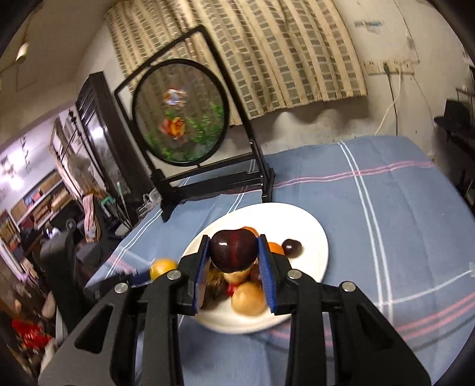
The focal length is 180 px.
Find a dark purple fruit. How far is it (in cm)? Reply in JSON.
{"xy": [234, 249], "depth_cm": 10.5}
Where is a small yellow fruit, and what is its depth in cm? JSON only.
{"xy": [160, 266], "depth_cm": 20.3}
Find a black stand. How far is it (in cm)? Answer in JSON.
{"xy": [172, 194], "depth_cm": 59.0}
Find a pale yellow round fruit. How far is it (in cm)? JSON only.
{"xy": [248, 300], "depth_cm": 19.1}
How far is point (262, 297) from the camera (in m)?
0.198
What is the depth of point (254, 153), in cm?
41.9
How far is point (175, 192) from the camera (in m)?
0.581
